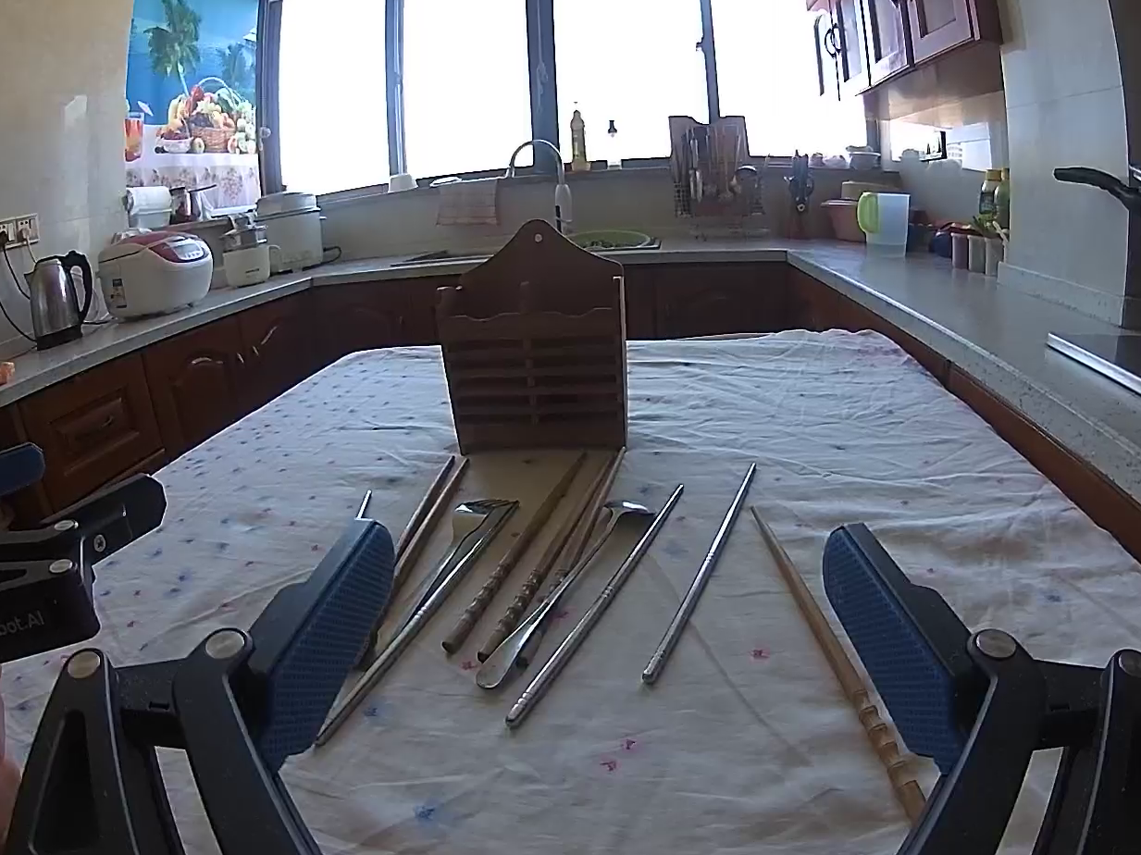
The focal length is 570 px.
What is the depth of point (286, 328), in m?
1.496
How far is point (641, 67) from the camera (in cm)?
202.1
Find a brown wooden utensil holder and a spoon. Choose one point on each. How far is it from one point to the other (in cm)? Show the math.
Brown wooden utensil holder: pixel (533, 339), depth ~ 43.9 cm
Spoon: pixel (517, 648), depth ~ 24.4 cm
Offset in the image plane ~ 15.4 cm
Depth offset = 43.9 - 24.4 = 19.5 cm
Total distance = sqrt(offset in the image plane**2 + depth offset**2) = sqrt(15.4**2 + 19.5**2) = 24.8 cm
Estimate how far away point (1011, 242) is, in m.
0.832
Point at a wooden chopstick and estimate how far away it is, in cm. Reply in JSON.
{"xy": [831, 648], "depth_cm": 22.4}
